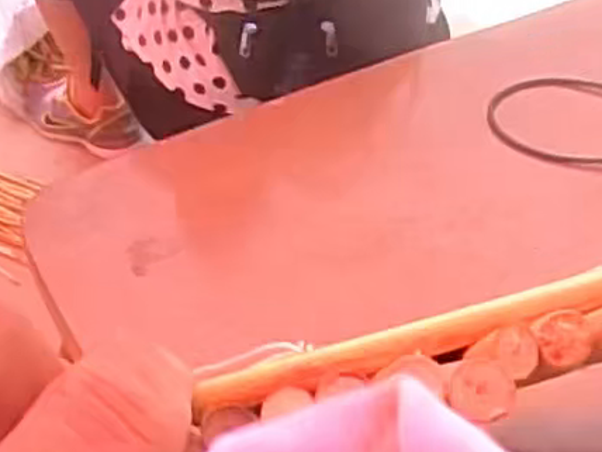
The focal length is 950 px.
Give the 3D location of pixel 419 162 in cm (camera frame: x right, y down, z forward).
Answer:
(11.2, -6.0, 90.3)

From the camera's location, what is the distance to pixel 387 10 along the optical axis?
1.125 meters

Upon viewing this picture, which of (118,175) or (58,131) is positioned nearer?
(118,175)

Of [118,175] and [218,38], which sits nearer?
[118,175]

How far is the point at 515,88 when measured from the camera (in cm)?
96.4

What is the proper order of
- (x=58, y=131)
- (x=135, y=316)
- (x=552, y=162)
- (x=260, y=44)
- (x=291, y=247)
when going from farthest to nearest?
1. (x=58, y=131)
2. (x=260, y=44)
3. (x=552, y=162)
4. (x=291, y=247)
5. (x=135, y=316)

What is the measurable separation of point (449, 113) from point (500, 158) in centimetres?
8.3

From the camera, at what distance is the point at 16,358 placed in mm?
134

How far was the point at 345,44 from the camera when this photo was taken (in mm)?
1108

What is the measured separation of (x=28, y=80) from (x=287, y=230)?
100.7 cm

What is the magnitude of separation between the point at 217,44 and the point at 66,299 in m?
0.487

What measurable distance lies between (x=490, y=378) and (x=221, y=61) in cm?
101.1

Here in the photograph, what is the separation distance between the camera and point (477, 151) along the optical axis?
2.977 ft

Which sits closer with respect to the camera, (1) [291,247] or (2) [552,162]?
(1) [291,247]

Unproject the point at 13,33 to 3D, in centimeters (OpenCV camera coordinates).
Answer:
(-47.2, -31.6, 156.6)

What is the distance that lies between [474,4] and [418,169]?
40.81 inches

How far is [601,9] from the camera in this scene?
39.14 inches

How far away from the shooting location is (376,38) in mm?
1124

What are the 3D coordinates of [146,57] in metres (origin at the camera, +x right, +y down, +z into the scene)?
(-0.189, -0.207, 1.170)

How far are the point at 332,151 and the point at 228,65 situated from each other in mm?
251

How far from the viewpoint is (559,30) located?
1.000m

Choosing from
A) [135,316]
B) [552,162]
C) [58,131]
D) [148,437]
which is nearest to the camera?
[148,437]

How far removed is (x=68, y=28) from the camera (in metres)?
1.367
